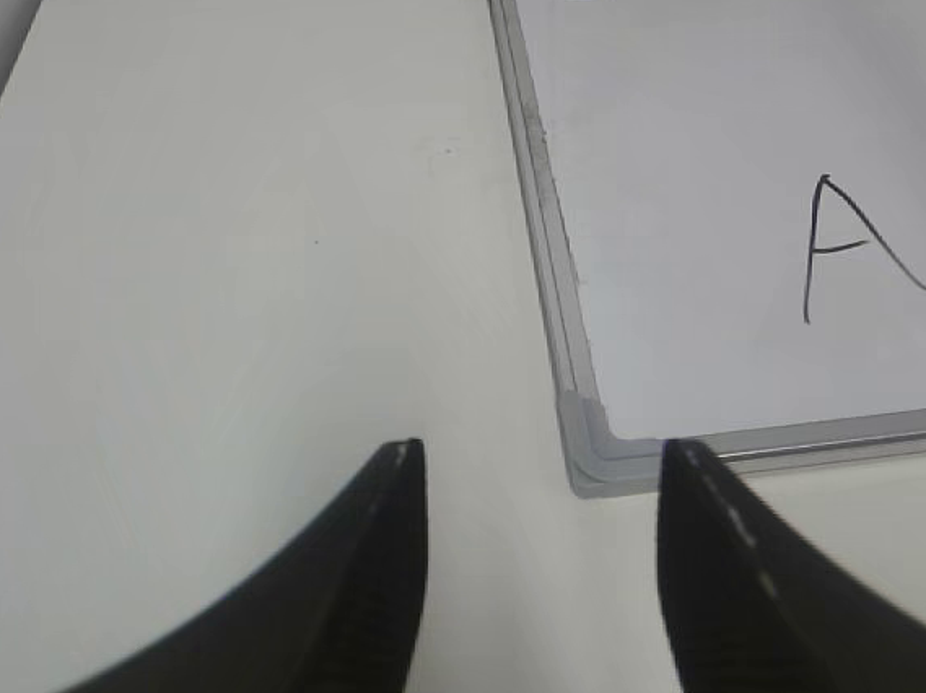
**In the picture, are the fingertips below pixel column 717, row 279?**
Yes.

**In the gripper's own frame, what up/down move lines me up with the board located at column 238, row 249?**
Go 6.8 centimeters down.

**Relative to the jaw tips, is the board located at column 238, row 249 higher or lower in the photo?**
In the photo, the board located at column 238, row 249 appears higher than the jaw tips.

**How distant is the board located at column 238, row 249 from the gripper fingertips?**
Close to 37.6 centimeters.

